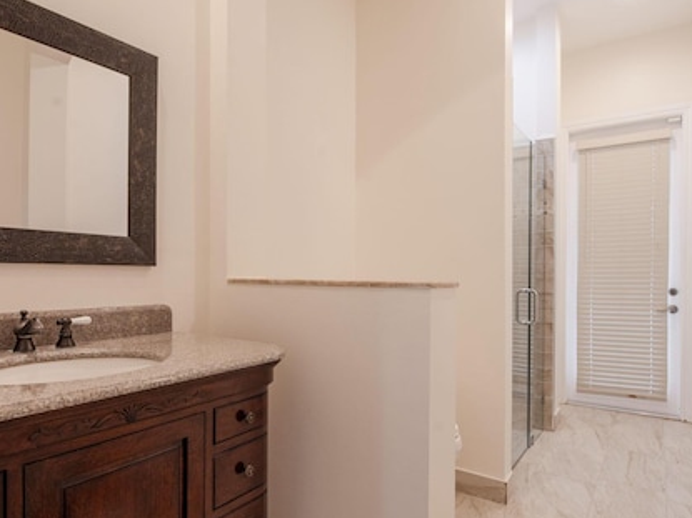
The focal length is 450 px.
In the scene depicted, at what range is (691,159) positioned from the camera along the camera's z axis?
383cm

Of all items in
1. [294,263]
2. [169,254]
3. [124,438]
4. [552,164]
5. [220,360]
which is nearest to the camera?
[124,438]

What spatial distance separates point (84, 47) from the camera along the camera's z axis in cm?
147

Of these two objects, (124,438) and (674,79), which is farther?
(674,79)

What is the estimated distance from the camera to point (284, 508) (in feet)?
5.42

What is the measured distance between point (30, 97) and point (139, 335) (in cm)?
85

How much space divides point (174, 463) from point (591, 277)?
4079 mm

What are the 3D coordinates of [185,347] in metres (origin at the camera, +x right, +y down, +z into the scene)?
(-0.51, 0.28, 1.39)

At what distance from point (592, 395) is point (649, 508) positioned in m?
1.94

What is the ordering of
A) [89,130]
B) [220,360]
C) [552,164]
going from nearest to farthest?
[220,360] < [89,130] < [552,164]

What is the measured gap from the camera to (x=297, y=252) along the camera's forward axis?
2323 millimetres

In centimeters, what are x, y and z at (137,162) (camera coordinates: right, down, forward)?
(-77, -36, 161)

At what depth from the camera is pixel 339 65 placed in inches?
108

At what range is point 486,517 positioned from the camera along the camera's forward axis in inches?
87.3

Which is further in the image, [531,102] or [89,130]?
[531,102]

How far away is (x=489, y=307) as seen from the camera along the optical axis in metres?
2.45

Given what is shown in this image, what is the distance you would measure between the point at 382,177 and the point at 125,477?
2.19 m

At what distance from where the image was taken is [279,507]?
5.46ft

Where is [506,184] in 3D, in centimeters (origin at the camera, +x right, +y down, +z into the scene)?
(80, -38, 242)

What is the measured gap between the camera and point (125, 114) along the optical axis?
1.59 metres

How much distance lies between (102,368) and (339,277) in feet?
5.16

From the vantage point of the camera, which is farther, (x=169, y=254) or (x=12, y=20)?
(x=169, y=254)

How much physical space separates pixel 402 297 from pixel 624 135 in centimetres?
366
